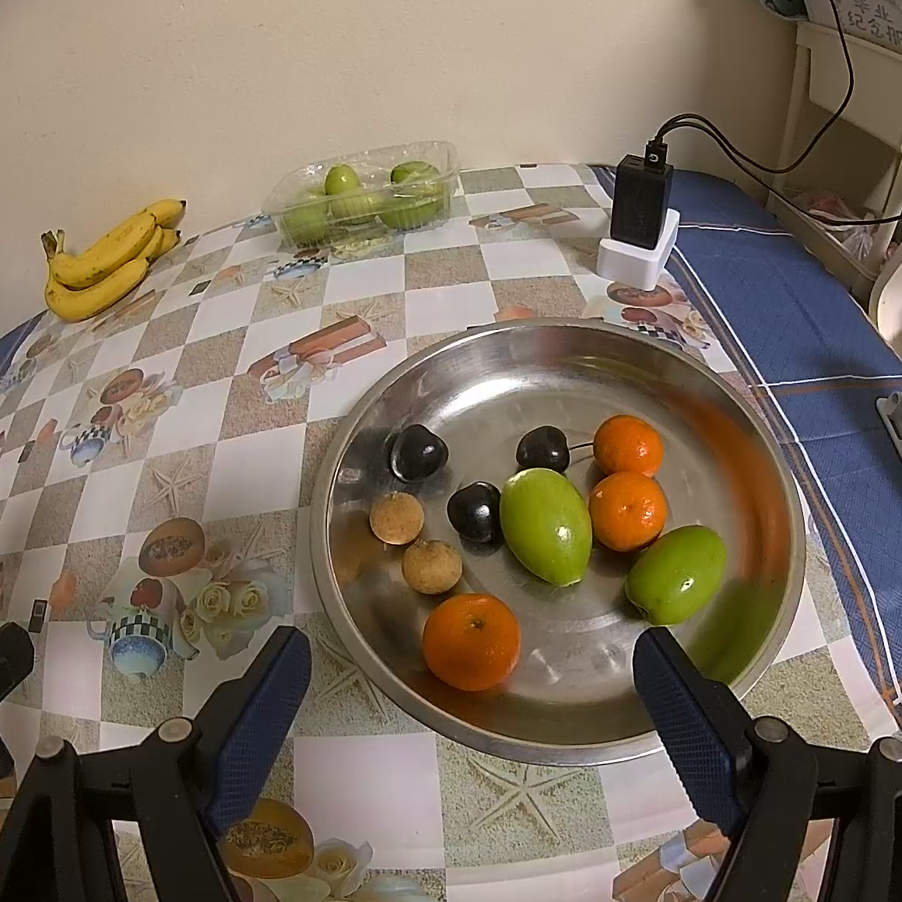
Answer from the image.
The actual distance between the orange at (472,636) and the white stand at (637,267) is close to 30 cm.
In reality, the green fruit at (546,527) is 4 cm wide.
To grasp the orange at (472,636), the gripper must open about 4 cm.
